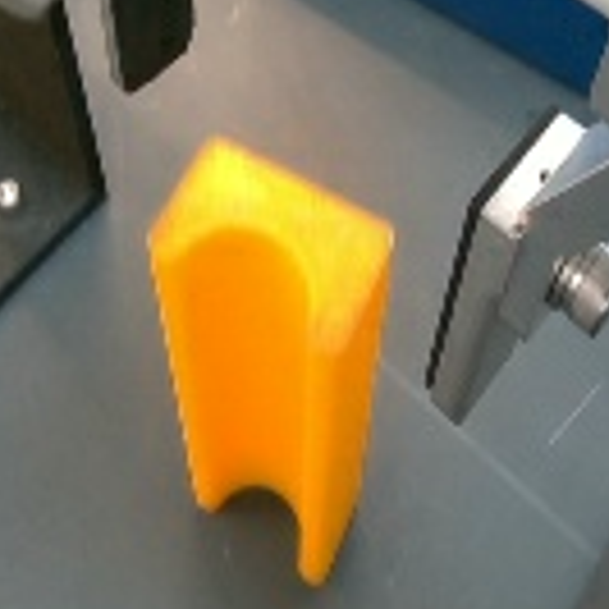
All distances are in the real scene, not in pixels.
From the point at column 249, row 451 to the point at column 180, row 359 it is 48 mm.
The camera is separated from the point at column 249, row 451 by 217 mm.
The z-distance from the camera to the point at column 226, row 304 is 170 mm.
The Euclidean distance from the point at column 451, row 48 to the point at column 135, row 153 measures 149 mm.
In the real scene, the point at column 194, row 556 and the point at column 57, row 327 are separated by 89 mm, point to point.
